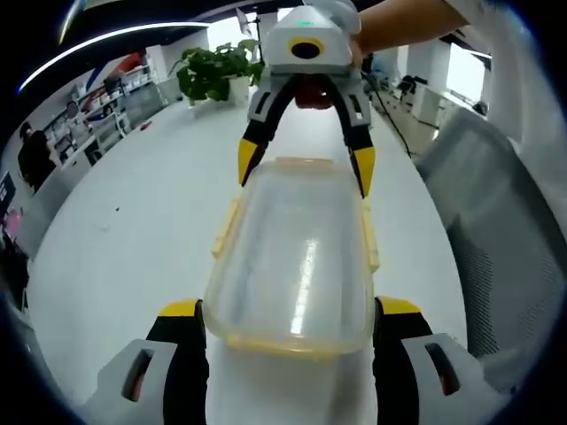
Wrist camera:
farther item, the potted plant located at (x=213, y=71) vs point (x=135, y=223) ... potted plant located at (x=213, y=71)
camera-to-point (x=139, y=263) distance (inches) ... 8
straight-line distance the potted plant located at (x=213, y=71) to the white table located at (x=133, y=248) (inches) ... 23
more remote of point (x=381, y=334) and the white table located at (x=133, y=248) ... white table located at (x=133, y=248)
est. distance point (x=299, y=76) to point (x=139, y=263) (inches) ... 12
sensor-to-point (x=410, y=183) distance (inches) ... 11
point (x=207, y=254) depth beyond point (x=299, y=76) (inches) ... 2
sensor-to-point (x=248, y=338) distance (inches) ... 3
